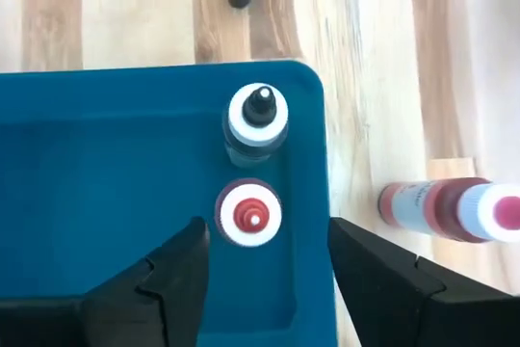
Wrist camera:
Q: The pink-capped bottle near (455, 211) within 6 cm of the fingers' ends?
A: No.
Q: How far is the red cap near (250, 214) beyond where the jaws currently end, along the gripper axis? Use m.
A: 0.023 m.
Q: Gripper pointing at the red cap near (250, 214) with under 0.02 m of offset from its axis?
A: Yes.
